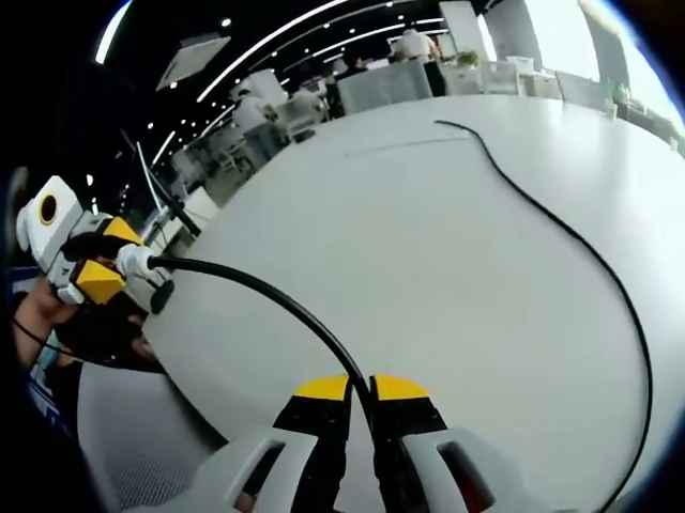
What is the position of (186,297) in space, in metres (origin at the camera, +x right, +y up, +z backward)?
(-0.343, -0.068, -0.372)

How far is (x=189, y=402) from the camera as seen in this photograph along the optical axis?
201mm

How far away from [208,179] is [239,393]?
228.01 inches

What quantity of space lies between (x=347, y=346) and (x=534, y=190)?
0.299m

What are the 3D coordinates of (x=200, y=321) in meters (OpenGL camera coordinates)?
(-0.247, -0.091, -0.299)

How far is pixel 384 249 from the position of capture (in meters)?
0.250

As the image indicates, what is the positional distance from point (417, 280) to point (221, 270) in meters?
0.166

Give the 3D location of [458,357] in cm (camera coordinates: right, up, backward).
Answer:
(7.9, -6.9, -14.6)

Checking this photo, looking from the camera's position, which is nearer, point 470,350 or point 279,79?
point 470,350

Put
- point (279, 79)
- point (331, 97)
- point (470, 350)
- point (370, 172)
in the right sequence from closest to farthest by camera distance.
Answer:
point (470, 350) → point (370, 172) → point (331, 97) → point (279, 79)

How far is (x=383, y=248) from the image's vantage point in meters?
0.251

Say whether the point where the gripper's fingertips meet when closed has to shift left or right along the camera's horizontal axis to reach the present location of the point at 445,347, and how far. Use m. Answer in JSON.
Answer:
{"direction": "right", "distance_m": 0.067}

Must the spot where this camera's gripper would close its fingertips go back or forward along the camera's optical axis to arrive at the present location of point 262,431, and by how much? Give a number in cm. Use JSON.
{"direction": "back", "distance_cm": 7.5}

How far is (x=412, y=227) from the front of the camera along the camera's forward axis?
257 millimetres

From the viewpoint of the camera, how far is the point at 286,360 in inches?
7.87

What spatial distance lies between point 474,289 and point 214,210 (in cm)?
214.0

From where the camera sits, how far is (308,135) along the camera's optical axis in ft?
2.821

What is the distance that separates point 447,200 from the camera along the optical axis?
264mm

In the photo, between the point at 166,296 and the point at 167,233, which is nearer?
the point at 166,296

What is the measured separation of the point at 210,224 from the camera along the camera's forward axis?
2.014 feet

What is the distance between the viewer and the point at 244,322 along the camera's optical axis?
0.258 meters

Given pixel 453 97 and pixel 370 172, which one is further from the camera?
pixel 453 97

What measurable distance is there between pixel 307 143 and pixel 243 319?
30.50 inches

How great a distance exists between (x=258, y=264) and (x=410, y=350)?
0.865 feet

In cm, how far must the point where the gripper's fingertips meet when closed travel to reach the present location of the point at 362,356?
5.4

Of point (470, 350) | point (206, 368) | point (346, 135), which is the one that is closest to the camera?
point (470, 350)

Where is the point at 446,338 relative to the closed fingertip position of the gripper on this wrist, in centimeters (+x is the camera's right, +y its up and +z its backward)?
(6.9, 0.5, -3.4)
